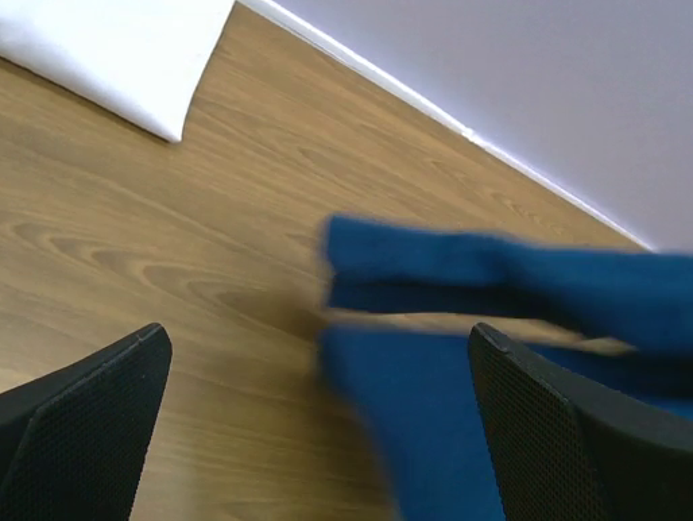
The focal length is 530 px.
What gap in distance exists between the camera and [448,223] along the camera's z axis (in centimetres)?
58.0

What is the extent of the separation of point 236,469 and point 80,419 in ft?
0.95

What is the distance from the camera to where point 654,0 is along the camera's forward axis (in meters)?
0.50

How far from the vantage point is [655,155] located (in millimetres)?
673

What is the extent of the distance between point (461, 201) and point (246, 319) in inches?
12.15

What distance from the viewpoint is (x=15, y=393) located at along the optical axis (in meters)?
0.10

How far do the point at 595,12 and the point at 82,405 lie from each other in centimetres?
58.2

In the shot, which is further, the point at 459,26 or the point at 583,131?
the point at 583,131

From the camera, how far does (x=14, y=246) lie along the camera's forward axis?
1.110 ft

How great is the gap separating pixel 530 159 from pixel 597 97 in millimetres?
121

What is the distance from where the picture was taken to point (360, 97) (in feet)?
1.90

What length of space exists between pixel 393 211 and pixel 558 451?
1.501 ft

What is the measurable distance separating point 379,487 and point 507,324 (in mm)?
223

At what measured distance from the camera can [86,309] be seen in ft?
1.14

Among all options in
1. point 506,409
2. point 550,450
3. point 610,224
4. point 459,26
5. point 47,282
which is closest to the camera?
point 550,450

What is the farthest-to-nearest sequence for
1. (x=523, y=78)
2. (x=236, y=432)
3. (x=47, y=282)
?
(x=523, y=78)
(x=236, y=432)
(x=47, y=282)

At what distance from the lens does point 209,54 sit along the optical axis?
1.492 feet

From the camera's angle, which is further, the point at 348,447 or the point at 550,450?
the point at 348,447

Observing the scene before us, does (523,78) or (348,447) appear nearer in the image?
(348,447)

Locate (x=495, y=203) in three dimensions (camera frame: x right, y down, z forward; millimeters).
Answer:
(179, -69, 640)

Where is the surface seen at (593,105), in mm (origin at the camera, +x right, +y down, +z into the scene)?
(289, -180, 621)

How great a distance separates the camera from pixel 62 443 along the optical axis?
9.2cm

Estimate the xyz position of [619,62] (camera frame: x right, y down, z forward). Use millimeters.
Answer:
(291, -210, 567)
